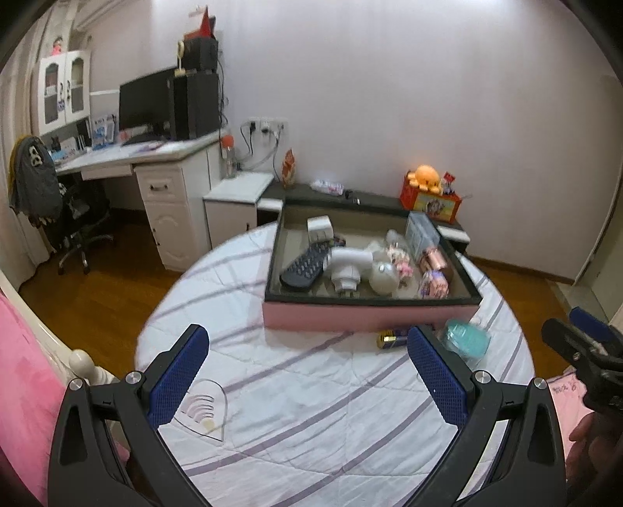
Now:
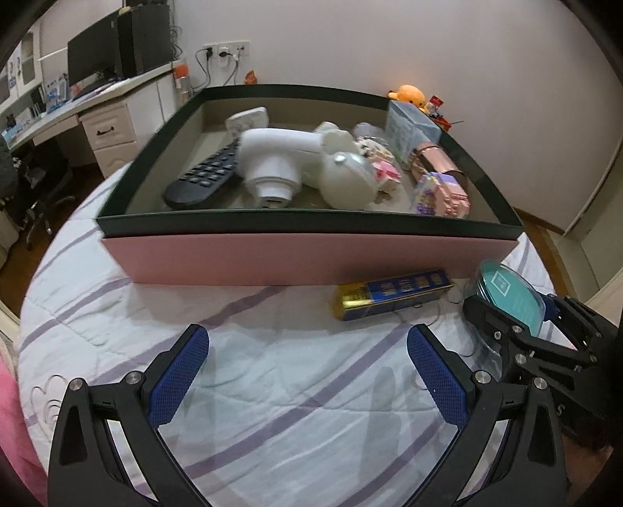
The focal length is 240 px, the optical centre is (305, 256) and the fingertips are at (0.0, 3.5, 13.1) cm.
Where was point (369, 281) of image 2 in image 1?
[395, 329]
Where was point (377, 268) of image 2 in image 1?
[398, 323]
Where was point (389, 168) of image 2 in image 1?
[406, 267]
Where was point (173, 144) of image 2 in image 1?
[278, 243]
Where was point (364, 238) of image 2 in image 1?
[393, 310]
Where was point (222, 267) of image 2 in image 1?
[327, 321]
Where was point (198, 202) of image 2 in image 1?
[305, 286]
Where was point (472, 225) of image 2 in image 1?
[445, 301]
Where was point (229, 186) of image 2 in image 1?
[318, 276]
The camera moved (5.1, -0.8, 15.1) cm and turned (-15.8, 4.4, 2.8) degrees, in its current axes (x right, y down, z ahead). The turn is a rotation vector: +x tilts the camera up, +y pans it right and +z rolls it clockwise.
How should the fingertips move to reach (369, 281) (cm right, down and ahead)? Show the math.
Same point in image 1: (395, 329)
Lens distortion: too large to triangulate
Estimated depth: about 13.4 cm
Right of the camera = (x - centre x) * depth / focal length = (369 - 305) * 13.4 / 240 = 3.6 cm
Down from the camera = (y - centre y) * depth / focal length = (281 - 256) * 13.4 / 240 = 1.4 cm
From the fingertips = (right, down, depth) - fingertips = (3.6, 1.4, 13.4) - (0.0, 3.5, 13.1) = (3.6, -2.1, 0.3) cm
Is that point where the fingertips would close? no
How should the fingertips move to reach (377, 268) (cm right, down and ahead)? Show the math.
Same point in image 1: (398, 323)
Lens distortion: too large to triangulate
Estimated depth: about 13.7 cm
Right of the camera = (x - centre x) * depth / focal length = (377 - 305) * 13.7 / 240 = 4.1 cm
Down from the camera = (y - centre y) * depth / focal length = (268 - 256) * 13.7 / 240 = 0.7 cm
From the fingertips = (right, down, depth) - fingertips = (4.1, 0.7, 13.7) - (0.0, 3.5, 13.1) = (4.1, -2.8, 0.6) cm
Is that point where the fingertips would close? no
